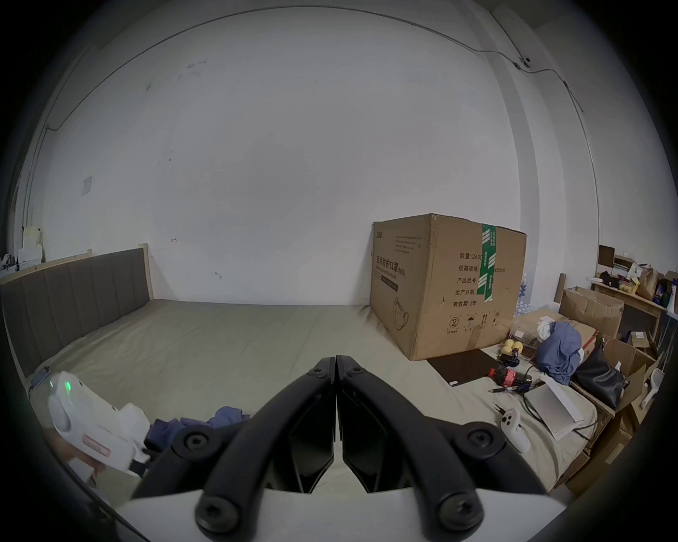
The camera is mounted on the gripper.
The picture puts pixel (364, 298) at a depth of 48.7 in.
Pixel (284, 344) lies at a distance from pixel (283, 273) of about 20.0 in.
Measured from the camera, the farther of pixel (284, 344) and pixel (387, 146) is pixel (387, 146).
